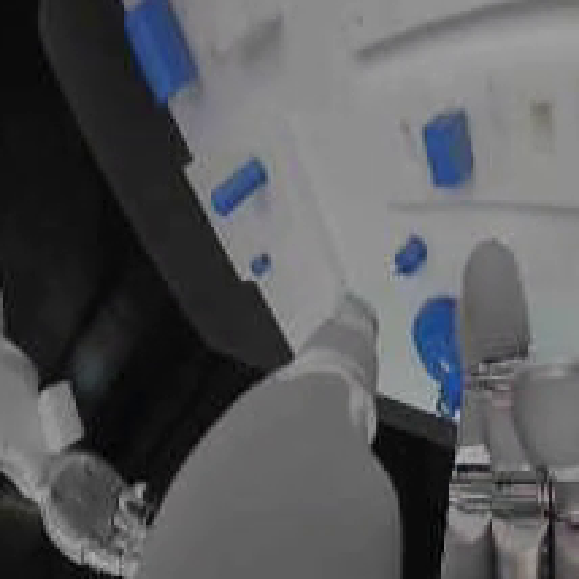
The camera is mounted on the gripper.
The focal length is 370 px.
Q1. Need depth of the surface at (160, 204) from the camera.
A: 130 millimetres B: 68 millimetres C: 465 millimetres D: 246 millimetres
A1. C

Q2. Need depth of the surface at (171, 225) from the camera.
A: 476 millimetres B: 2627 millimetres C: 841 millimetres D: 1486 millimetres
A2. A

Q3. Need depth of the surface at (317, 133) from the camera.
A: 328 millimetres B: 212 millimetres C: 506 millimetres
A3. B

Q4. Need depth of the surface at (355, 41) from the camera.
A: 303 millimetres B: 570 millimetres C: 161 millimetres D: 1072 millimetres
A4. C

